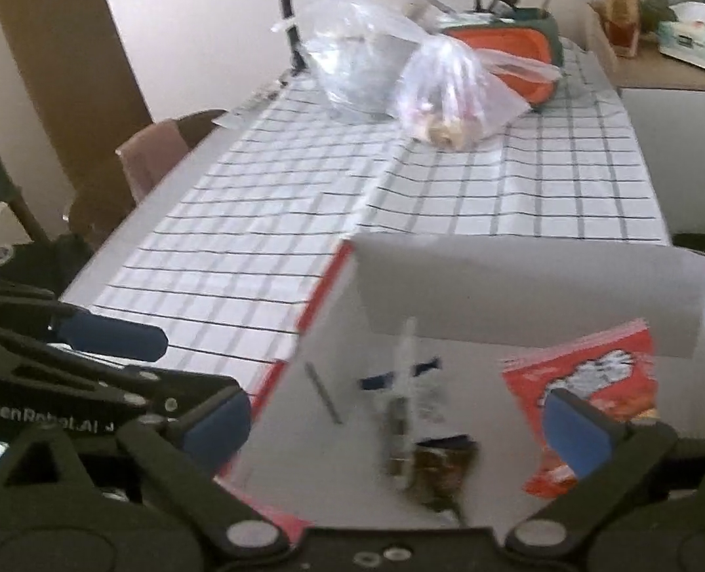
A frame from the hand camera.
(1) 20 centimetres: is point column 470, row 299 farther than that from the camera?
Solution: Yes.
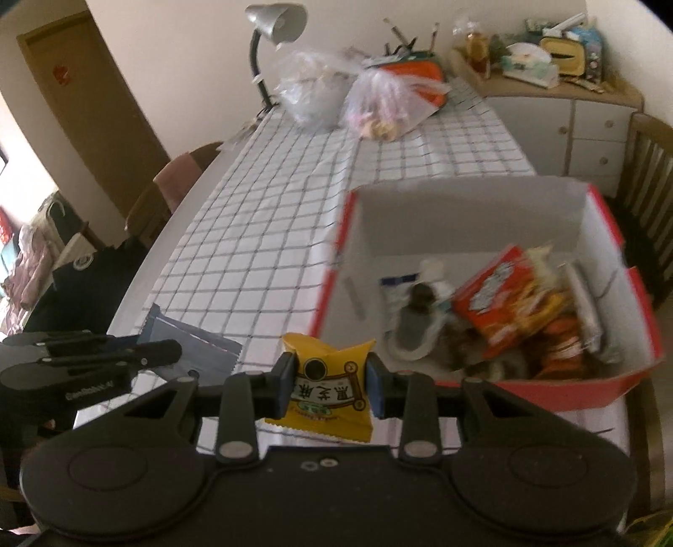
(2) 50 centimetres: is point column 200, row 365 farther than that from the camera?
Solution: No.
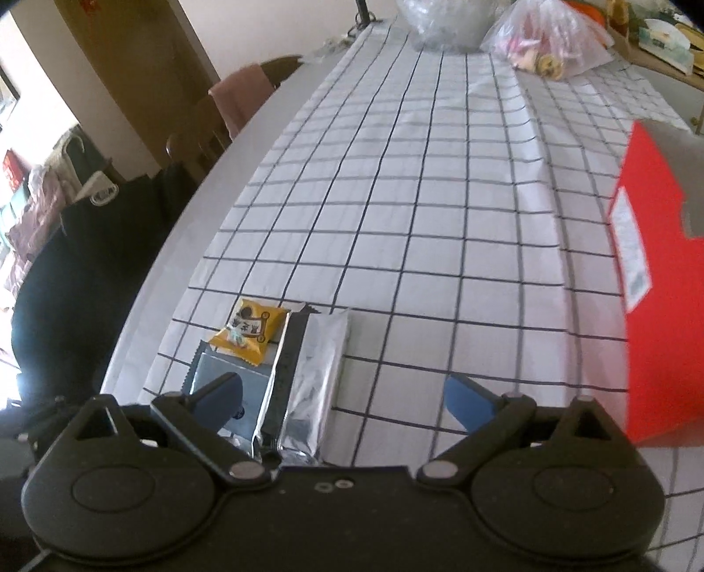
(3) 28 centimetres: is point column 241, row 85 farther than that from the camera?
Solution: Yes.
